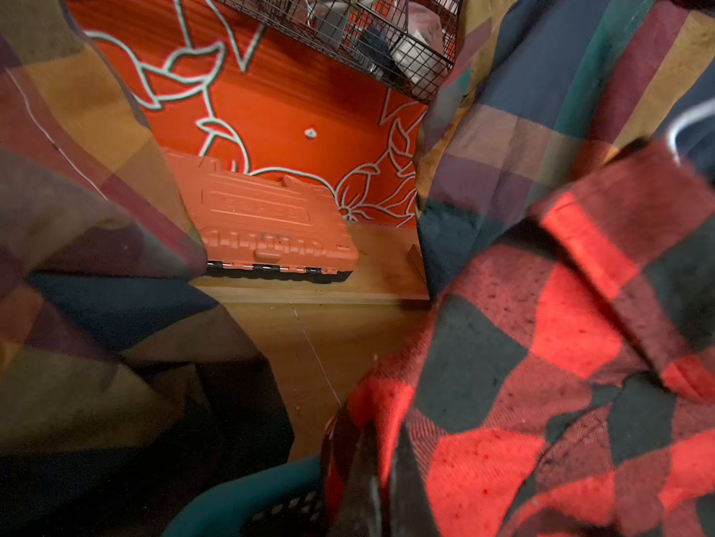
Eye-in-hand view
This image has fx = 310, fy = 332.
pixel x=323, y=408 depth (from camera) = 35 centimetres.
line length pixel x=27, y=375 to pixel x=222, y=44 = 43 centimetres.
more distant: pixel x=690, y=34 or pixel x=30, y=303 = Pixel x=690, y=34.
